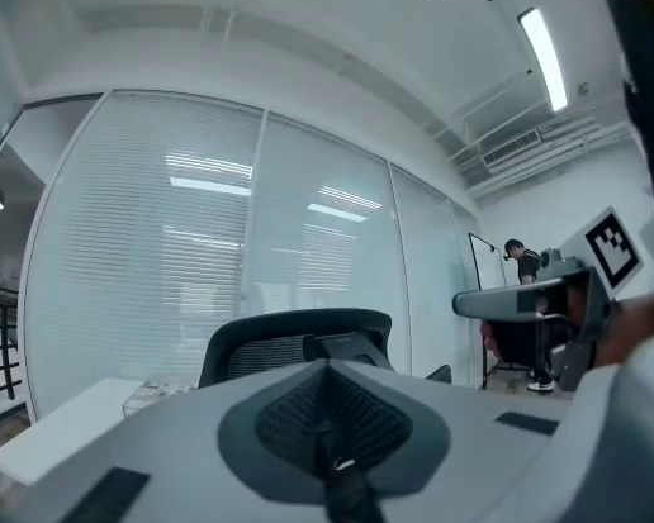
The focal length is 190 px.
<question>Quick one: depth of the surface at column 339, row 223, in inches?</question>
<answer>Its depth is about 44.9 inches.</answer>
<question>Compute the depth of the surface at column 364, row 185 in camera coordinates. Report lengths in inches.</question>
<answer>52.3 inches, roughly.</answer>
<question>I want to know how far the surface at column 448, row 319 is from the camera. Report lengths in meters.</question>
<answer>Roughly 1.518 meters from the viewpoint.</answer>
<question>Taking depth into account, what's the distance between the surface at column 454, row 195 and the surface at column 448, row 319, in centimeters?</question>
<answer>They're about 162.4 centimeters apart.</answer>
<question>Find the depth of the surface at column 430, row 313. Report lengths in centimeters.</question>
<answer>Estimated at 139.5 centimeters.</answer>
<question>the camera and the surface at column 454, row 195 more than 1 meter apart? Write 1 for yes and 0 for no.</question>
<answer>1</answer>
